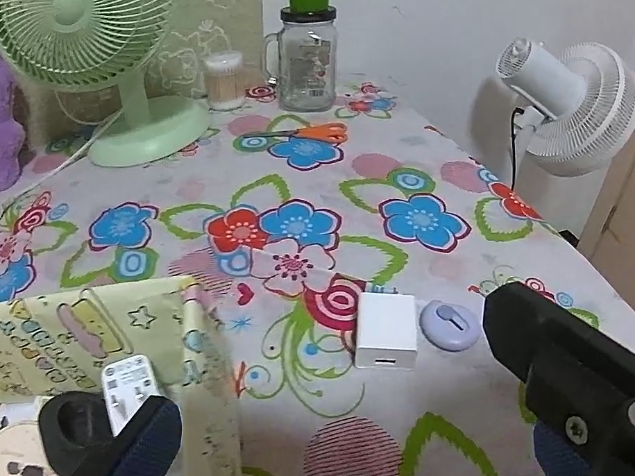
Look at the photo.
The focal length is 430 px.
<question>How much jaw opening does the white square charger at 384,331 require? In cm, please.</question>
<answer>4.0</answer>
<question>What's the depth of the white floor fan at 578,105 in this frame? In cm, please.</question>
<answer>65.9</answer>
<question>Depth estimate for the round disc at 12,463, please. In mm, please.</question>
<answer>163</answer>
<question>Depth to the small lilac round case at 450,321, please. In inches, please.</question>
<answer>11.6</answer>
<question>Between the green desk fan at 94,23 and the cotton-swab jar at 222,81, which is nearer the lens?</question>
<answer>green desk fan</answer>
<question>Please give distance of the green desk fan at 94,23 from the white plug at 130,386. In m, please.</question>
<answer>0.336</answer>
